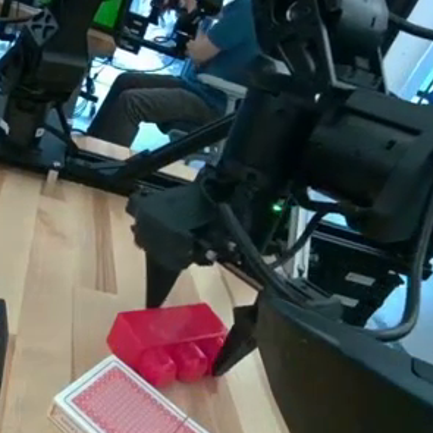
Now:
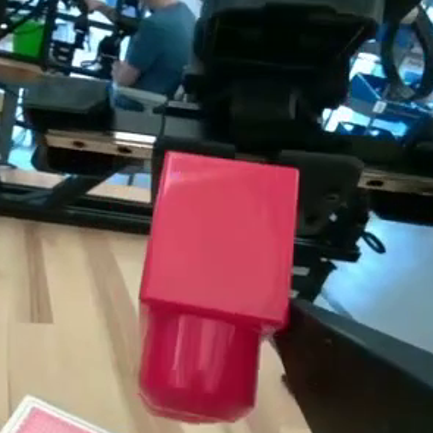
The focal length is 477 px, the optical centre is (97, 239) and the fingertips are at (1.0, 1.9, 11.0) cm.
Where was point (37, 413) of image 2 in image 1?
[117, 372]
